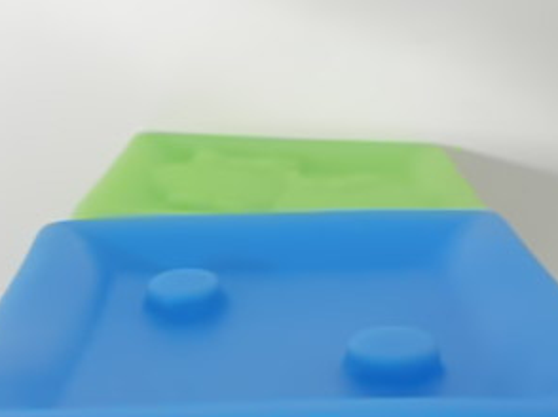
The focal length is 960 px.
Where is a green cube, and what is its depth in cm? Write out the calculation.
Position in the image: (167, 173)
Endpoints: (106, 175), (455, 166)
Size in the image = √((455 - 106)² + (175 - 166)²) = 349 px
True size ≈ 5.5 cm
Distance = focal length × true size / size in the image = 960 × 5.5 / 349 = 15.1 cm
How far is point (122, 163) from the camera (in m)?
0.144
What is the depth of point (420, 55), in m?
0.161
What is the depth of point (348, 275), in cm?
10.0
